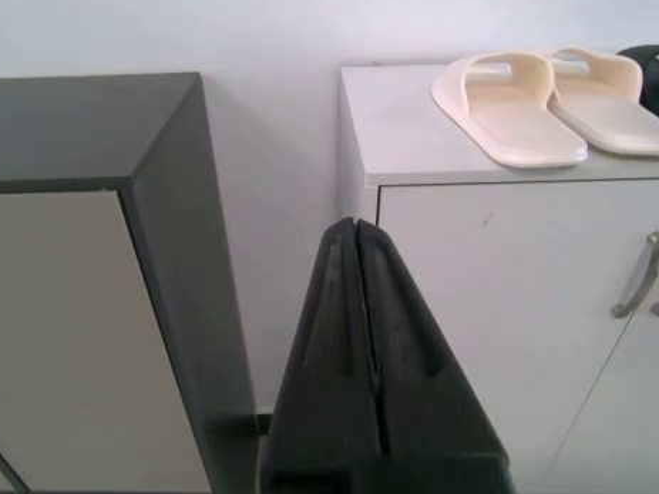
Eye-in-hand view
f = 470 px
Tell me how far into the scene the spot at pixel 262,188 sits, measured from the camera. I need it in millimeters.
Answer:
745 millimeters.
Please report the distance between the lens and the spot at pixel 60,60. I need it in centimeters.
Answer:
60.0 centimeters.
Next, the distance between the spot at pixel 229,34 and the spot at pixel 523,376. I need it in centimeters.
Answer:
56.4 centimeters.
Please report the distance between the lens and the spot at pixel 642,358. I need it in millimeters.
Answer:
554 millimeters.
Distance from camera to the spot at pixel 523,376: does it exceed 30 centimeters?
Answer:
Yep.
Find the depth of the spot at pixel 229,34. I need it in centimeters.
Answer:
60.3 centimeters.
